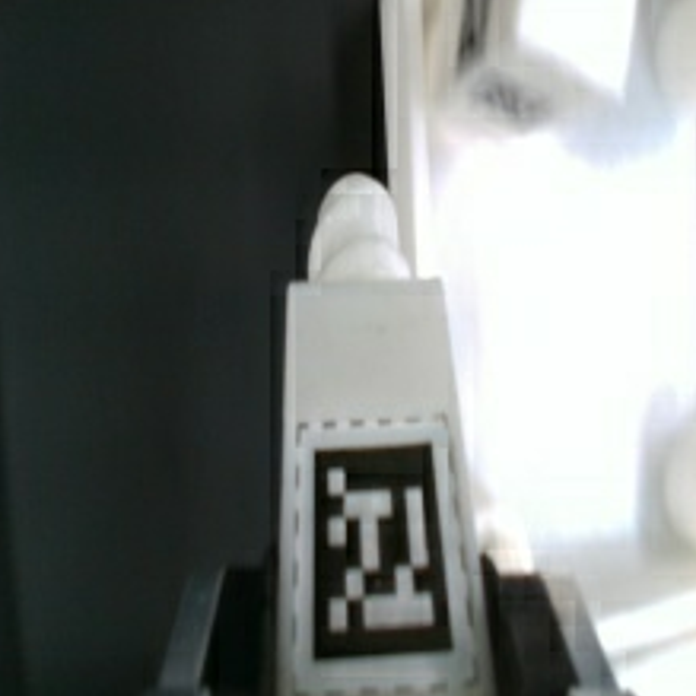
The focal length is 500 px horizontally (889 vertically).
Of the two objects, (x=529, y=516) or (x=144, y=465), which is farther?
(x=529, y=516)

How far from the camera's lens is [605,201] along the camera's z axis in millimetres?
223

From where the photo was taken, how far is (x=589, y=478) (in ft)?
0.751

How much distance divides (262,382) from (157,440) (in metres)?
0.042

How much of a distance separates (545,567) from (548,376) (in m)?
0.049

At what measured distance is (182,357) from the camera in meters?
0.198

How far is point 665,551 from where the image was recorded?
23.6cm

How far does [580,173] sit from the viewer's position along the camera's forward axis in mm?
220

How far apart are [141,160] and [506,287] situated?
15.2 cm

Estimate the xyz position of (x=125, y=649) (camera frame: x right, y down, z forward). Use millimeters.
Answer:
(-88, 67, 201)

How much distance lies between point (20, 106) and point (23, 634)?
0.112m

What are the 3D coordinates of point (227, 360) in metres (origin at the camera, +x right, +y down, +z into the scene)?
(-0.048, 0.003, 0.201)

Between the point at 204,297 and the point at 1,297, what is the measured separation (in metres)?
0.072

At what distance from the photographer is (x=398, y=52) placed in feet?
0.658

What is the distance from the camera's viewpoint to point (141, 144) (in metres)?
0.192

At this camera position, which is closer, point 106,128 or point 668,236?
point 106,128

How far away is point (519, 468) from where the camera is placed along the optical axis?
8.76 inches

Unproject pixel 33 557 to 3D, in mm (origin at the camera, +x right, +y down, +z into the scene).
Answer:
(-120, 45, 193)

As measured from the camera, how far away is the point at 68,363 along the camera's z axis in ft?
0.629

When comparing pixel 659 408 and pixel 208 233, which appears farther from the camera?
pixel 659 408

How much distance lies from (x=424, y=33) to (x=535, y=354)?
0.092 meters
